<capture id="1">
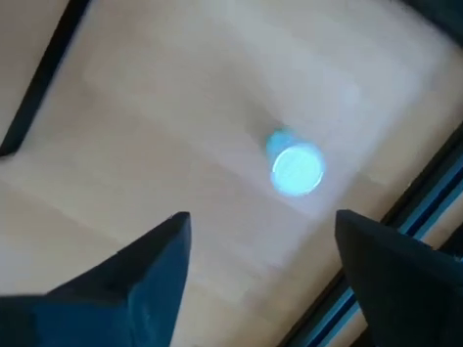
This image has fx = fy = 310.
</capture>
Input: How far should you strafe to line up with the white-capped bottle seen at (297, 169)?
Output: right: 21 mm
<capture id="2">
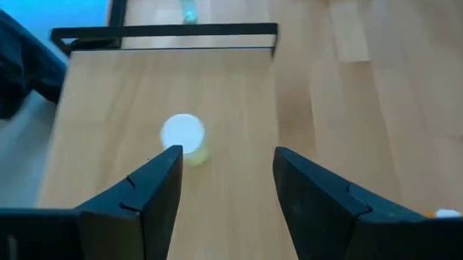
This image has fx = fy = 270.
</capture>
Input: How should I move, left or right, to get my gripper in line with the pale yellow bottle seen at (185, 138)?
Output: left
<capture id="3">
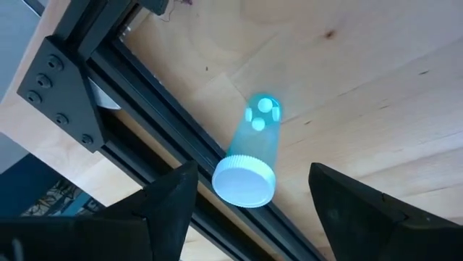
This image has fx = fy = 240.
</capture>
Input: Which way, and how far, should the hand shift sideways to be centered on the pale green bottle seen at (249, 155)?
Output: left: 3 mm
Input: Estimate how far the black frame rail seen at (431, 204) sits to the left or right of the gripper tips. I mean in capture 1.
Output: right: 125 mm
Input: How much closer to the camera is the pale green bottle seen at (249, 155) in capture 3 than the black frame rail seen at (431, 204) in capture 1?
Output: 118 mm
